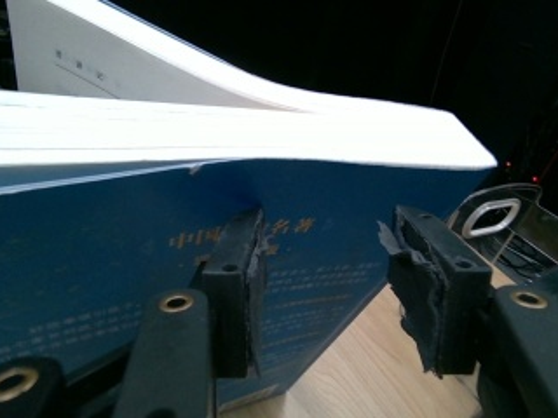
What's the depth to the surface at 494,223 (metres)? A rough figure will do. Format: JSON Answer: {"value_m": 0.37}
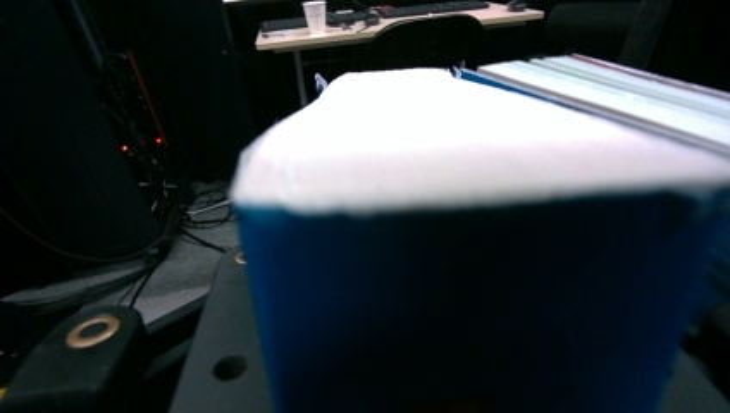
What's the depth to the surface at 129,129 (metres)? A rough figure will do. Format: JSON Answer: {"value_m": 1.46}
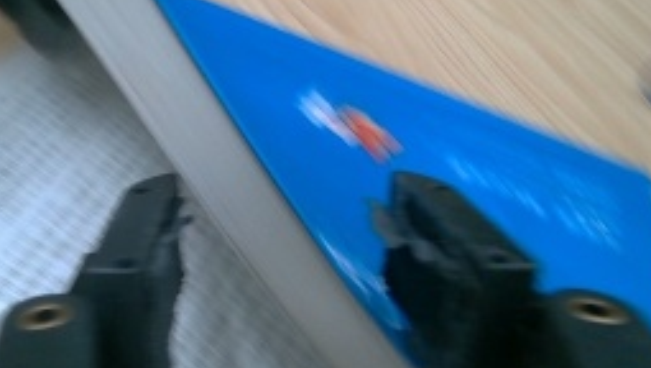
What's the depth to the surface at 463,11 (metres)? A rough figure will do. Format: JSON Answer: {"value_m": 0.34}
